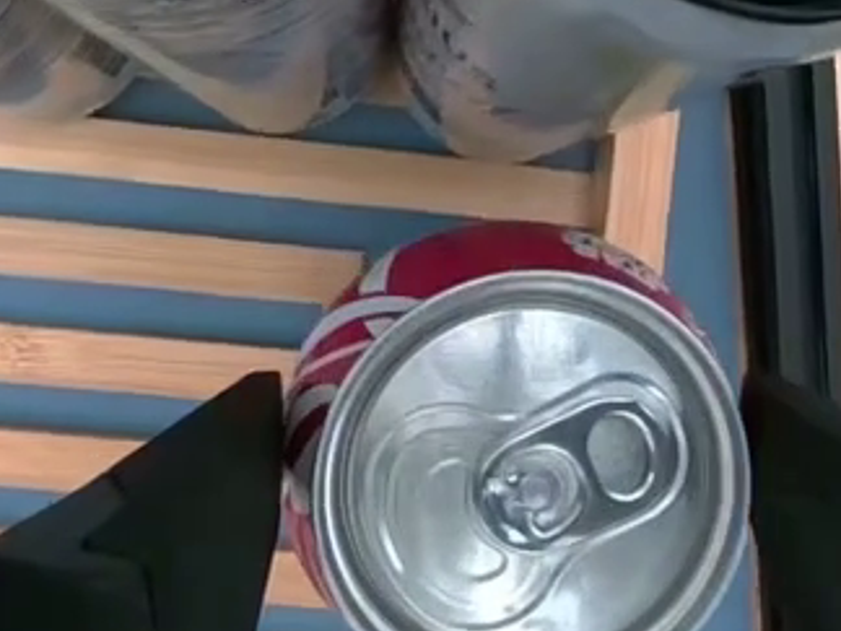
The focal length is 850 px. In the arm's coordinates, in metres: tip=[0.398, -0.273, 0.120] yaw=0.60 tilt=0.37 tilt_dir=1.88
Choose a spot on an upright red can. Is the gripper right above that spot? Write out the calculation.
Upright red can: at (520, 486)
Going straight down, the gripper lands at: (512, 413)
Offset right in the image: about -0.002 m
Offset up in the image: about -0.006 m
Image right, in the arm's axes = (cos(yaw), sin(yaw)) = (cos(0.60), sin(0.60)) = (0.825, 0.565)
Image up, in the arm's axes = (-sin(yaw), cos(yaw)) = (-0.565, 0.825)
Move = offset right * image right + offset up * image up = -0.002 * (0.825, 0.565) + (-0.006) * (-0.565, 0.825) = (0.002, -0.006) m
Target = tip + move = (0.398, -0.273) + (0.002, -0.006) = (0.400, -0.279) m
Distance to move = sqrt(0.002^2 + (-0.006)^2) = 0.006 m
Lined up (within 0.02 m)? 0.006 < 0.02, so yes
